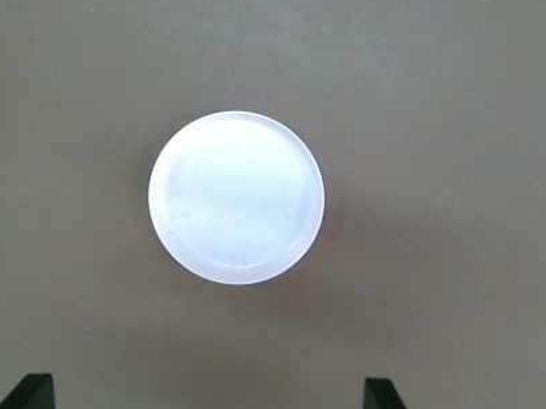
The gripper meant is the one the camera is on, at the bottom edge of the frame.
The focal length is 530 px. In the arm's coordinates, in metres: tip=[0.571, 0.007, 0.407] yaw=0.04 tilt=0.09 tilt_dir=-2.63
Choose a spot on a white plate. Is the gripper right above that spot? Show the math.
White plate: pixel (235, 182)
Spot straight below the gripper: (265, 196)
Error right in the picture: about -0.031 m
Error up in the picture: about 0.015 m
Picture right, in the arm's axes = (cos(yaw), sin(yaw)) = (cos(0.04), sin(0.04)) = (0.999, 0.040)
Picture up, in the arm's axes = (-sin(yaw), cos(yaw)) = (-0.040, 0.999)
Move = error right * picture right + error up * picture up = -0.031 * (0.999, 0.040) + 0.015 * (-0.040, 0.999) = (-0.032, 0.014) m
Target = tip + move = (0.571, 0.007) + (-0.032, 0.014) = (0.539, 0.021) m
Distance to move = sqrt((-0.032)^2 + 0.014^2) = 0.035 m
Lined up (within 0.02 m)? 0.035 >= 0.02, so no
